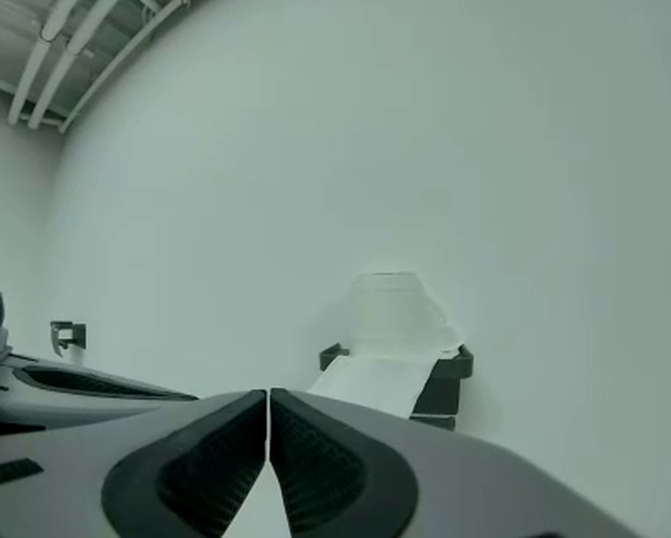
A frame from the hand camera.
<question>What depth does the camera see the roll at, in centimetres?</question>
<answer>35.8 centimeters.</answer>
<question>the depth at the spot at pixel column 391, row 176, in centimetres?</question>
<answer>38.7 centimeters.</answer>
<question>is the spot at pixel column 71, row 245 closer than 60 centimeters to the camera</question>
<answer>Nope.</answer>
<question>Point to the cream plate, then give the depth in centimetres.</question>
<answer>Cream plate not found.</answer>
